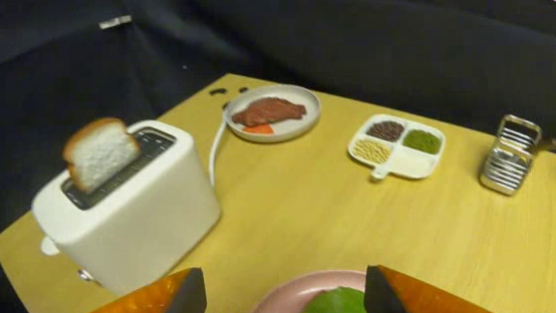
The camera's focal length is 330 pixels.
white toaster in frame = yes
true distance the point at (208, 105) to the point at (399, 66) (centimetres) = 46.2
grey plate position in the image = (308, 104)
the wooden table at pixel (539, 253) depth from viewpoint (centimetres) = 33.9
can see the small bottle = no
